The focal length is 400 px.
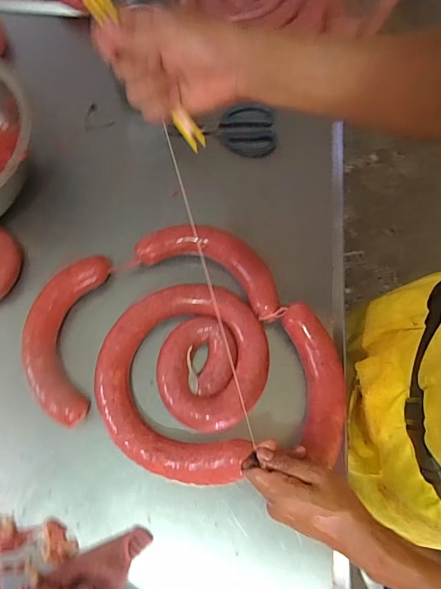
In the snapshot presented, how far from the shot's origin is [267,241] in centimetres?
75.0

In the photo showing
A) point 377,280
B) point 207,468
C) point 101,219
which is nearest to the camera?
point 207,468

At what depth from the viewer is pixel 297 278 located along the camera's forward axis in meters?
0.76

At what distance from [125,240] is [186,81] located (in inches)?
14.55

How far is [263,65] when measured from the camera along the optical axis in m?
0.35

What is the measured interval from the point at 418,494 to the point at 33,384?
0.47 meters

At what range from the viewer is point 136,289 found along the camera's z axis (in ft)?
1.95

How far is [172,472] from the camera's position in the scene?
46.3 cm

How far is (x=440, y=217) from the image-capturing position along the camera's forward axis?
1680 millimetres

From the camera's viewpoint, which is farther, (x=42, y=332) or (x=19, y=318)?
(x=19, y=318)

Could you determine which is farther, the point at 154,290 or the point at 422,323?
the point at 154,290

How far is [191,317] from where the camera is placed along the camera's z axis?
569mm

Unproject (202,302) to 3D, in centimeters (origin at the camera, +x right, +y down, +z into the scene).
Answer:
(-2.8, 1.2, 56.3)

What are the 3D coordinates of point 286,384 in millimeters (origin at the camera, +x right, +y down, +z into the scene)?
(88, 125, 563)

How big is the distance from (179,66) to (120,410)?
37.8cm

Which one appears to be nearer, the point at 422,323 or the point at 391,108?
the point at 391,108

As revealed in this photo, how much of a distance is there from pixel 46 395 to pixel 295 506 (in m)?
0.33

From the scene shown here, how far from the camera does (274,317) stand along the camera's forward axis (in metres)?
0.56

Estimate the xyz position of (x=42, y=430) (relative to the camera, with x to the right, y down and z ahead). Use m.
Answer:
(-0.240, 0.184, 0.518)

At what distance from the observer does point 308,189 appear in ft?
2.34

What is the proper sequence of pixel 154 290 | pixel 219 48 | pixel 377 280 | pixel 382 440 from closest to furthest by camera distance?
pixel 219 48, pixel 382 440, pixel 154 290, pixel 377 280

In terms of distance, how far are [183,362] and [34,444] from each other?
22.7 centimetres

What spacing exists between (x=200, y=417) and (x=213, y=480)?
8.3cm
